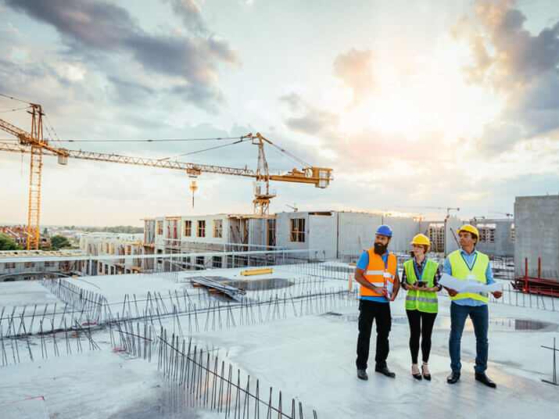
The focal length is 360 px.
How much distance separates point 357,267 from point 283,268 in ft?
46.0

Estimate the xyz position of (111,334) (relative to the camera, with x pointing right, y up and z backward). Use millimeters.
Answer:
(-2976, -2207, -6107)

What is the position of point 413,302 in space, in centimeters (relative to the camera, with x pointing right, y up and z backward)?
(175, -123, -481)

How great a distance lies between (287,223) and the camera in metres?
28.4

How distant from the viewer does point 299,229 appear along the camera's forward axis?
27457mm

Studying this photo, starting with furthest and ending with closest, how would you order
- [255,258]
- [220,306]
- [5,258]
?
[255,258]
[5,258]
[220,306]

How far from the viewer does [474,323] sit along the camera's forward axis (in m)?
4.74

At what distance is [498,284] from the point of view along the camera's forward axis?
4.52m

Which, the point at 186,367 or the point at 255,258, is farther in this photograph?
the point at 255,258

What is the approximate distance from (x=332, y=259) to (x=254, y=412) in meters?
22.4

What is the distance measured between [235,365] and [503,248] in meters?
35.0

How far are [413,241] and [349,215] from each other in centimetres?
2393

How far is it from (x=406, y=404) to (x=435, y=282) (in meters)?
1.49

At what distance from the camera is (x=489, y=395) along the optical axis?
14.8 ft

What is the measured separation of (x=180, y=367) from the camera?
499 centimetres

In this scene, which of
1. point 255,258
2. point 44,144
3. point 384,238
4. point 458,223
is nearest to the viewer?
point 384,238

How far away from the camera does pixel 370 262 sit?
467 centimetres

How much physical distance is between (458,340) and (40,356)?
240 inches

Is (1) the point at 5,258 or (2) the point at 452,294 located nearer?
(2) the point at 452,294

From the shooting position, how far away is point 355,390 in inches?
176

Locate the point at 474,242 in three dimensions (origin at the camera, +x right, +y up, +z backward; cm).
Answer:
(253, -44, -482)

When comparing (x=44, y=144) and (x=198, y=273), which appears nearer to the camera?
(x=198, y=273)

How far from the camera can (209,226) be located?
35.5 m
